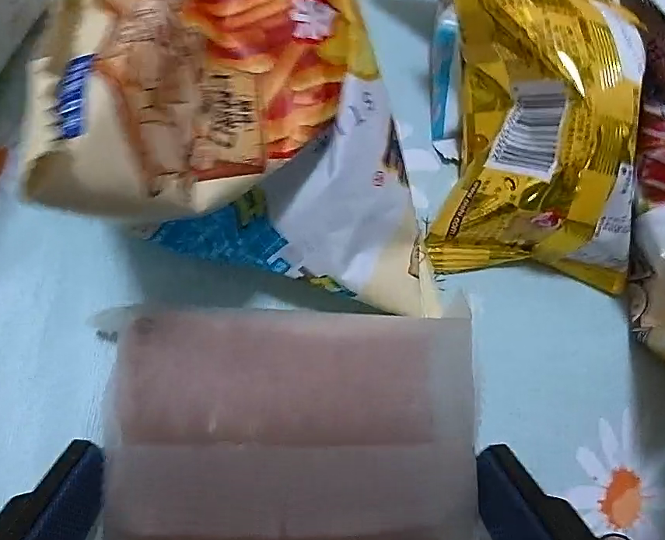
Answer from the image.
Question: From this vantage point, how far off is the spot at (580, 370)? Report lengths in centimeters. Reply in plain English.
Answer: The distance from the camera to the spot at (580, 370) is 14.8 cm.

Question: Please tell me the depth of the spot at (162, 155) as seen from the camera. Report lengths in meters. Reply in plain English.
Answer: The z-distance from the camera to the spot at (162, 155) is 0.074 m.

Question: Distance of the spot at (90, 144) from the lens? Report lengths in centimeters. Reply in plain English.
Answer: In camera coordinates, the spot at (90, 144) has a depth of 6.2 cm.

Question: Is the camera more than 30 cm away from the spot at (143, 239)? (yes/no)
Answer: No

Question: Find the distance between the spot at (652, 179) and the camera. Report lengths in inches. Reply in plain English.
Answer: The distance from the camera to the spot at (652, 179) is 5.1 in.

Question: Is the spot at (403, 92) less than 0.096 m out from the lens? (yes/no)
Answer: No

